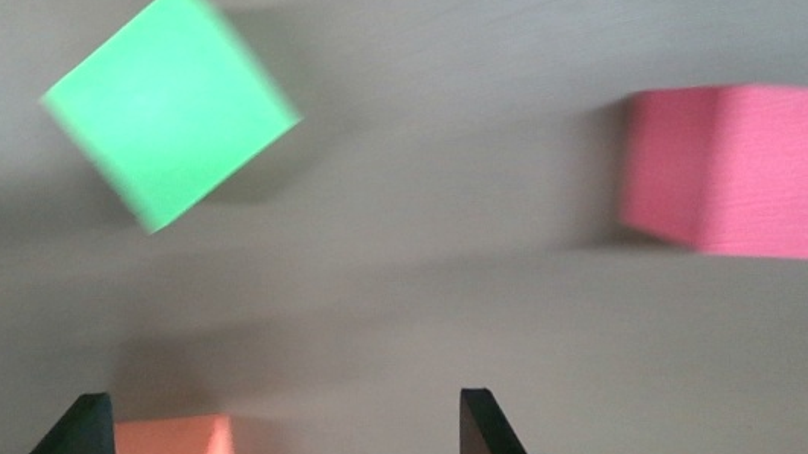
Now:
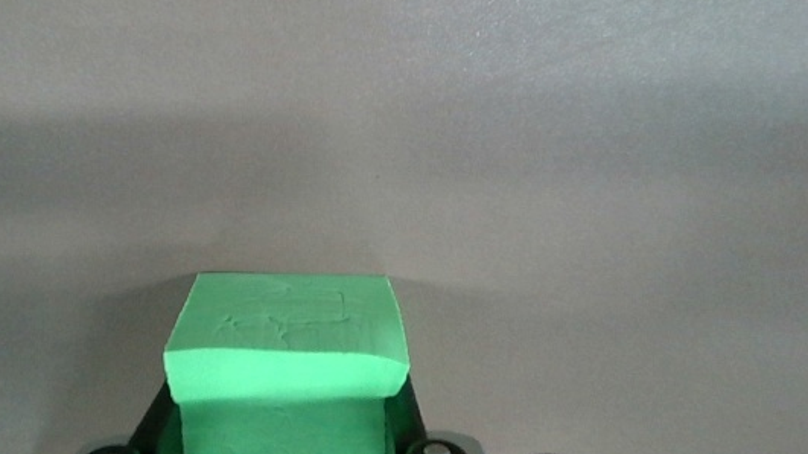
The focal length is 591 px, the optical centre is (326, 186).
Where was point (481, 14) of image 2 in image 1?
hidden
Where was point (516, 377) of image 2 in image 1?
[318, 337]
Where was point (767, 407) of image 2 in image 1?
[511, 339]
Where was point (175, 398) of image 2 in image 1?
on the gripper
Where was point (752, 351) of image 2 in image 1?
[491, 298]
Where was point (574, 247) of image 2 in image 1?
[342, 237]
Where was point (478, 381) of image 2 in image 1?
[291, 344]
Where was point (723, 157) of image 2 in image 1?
[438, 159]
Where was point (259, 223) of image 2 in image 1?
[113, 246]
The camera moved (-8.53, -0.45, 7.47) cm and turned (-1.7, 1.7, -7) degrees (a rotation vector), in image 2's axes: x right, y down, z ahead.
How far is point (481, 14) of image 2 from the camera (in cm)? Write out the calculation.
Match in image 1: hidden, so can't triangulate
Depth ≈ 18.2 cm
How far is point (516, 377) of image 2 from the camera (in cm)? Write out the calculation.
Match in image 1: (318, 337)
Lens distortion: small
Without the rotation = (318, 337) rotated by (1.7, -1.7, 7) degrees = (283, 316)
Parallax in x = 283 - 516 = -233 px
Pixels from centre = 283 - 326 = -43 px
Depth = (focal length · move right - pixels from centre · move ahead) / parallax = (591 · (-8.53) - (-43) · 7.47) / (-233) = (-5041.23 - (-321.21)) / (-233) = -4720.02 / (-233) = 20.3 cm
